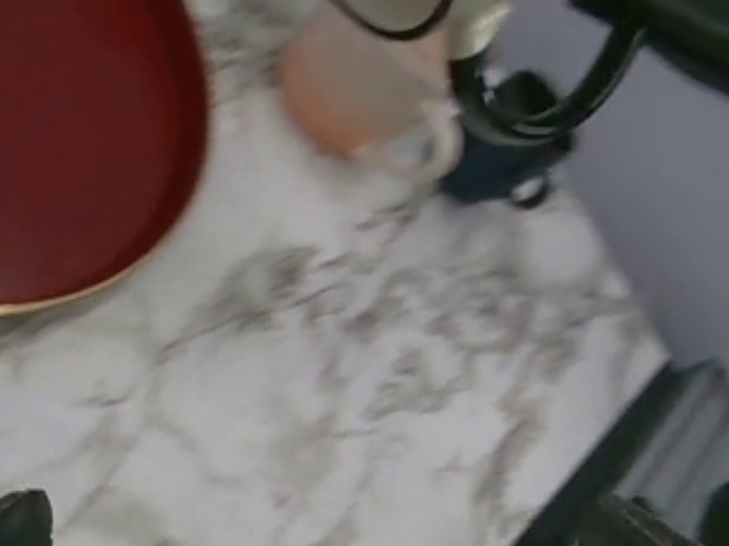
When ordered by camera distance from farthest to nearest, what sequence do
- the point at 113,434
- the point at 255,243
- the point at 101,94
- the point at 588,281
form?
1. the point at 588,281
2. the point at 255,243
3. the point at 101,94
4. the point at 113,434

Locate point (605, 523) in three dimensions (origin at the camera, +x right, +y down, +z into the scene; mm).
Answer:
(35, 36, 134)

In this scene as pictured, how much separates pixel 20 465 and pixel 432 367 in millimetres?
265

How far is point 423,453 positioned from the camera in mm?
525

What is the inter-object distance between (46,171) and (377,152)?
23.8 cm

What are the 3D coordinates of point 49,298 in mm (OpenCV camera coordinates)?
(-134, 11, 398)

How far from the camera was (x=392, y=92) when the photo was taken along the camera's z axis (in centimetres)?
53.0

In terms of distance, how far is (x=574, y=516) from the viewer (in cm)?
59.5

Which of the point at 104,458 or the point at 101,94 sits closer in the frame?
the point at 104,458

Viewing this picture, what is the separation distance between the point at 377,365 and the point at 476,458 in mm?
86

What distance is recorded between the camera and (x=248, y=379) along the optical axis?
465mm

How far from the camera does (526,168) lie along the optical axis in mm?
614

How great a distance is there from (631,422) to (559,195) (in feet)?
0.613

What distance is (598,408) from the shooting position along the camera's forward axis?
26.17 inches

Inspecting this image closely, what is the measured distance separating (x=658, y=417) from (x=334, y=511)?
13.69 inches

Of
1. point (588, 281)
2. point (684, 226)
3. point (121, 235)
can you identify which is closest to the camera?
point (121, 235)

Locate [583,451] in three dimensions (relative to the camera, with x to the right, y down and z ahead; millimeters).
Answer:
(149, 122, 632)

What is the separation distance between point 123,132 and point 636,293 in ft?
1.645

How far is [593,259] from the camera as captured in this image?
2.448 ft

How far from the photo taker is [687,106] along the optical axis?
0.747 meters

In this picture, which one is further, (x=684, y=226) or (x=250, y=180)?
(x=684, y=226)

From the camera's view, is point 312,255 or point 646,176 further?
point 646,176

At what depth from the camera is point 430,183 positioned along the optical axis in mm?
640
